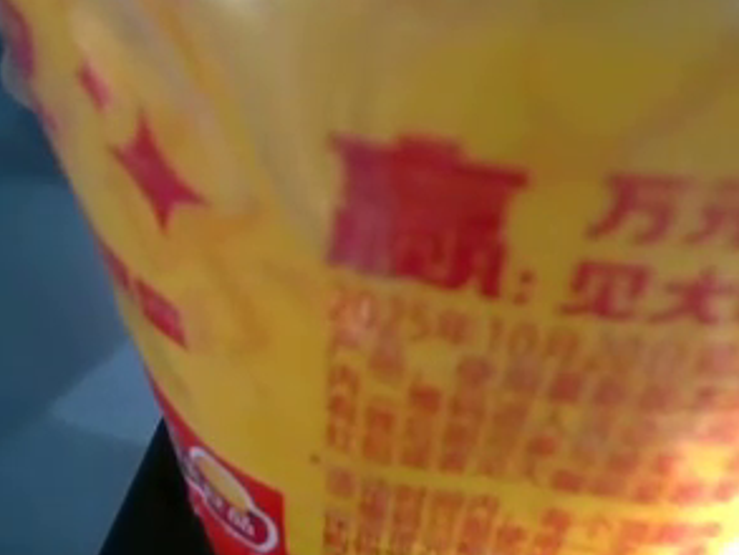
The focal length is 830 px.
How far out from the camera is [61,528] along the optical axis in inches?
12.90

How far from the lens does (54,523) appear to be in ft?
1.071

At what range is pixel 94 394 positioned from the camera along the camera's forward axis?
0.351 metres

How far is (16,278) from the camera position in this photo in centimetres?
35.1
